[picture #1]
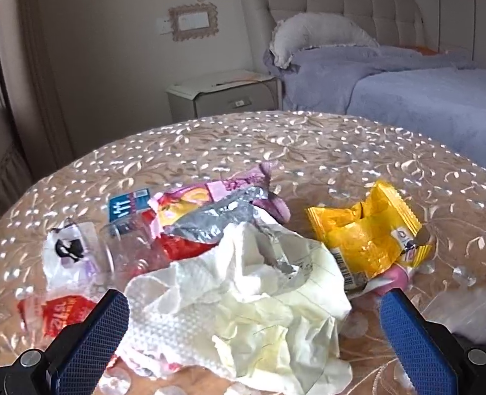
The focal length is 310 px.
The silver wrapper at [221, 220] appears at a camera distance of 21.9 centimetres.
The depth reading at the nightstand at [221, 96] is 133.5 centimetres.
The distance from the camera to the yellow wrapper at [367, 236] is 19.3 centimetres.
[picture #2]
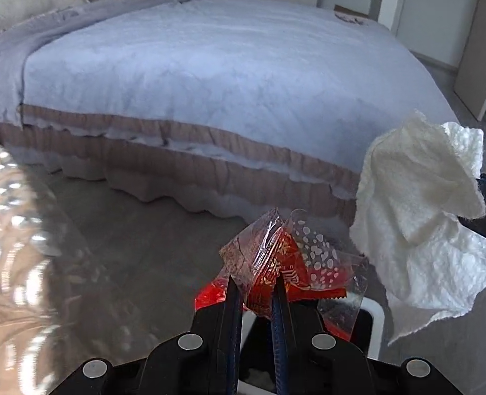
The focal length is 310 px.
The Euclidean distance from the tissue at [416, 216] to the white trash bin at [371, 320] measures 38.1 centimetres.
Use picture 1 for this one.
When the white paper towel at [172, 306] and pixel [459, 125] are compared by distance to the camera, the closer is the white paper towel at [172, 306].
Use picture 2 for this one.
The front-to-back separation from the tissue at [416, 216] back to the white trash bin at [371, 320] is 31.0 centimetres.
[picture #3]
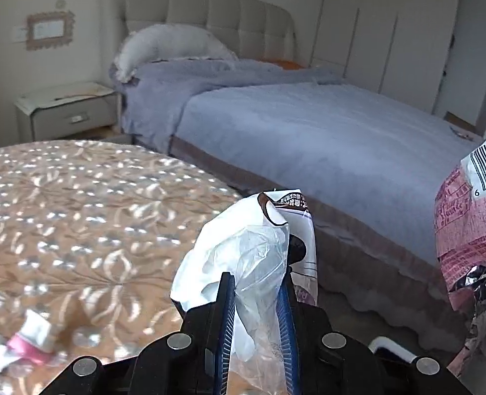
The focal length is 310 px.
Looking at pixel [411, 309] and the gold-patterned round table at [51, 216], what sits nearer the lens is the gold-patterned round table at [51, 216].
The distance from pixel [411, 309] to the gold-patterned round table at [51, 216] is 93.8 centimetres.
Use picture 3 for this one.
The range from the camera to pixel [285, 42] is 255.2 centimetres.
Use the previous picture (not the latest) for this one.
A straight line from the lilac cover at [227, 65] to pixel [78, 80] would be 45.5 centimetres long.
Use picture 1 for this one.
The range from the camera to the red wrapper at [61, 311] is 15.1 centimetres.
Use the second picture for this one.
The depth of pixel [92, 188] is 101.8 centimetres.
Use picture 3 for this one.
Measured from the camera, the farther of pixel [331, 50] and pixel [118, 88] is pixel [331, 50].
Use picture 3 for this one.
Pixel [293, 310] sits 8.8 centimetres from the camera.
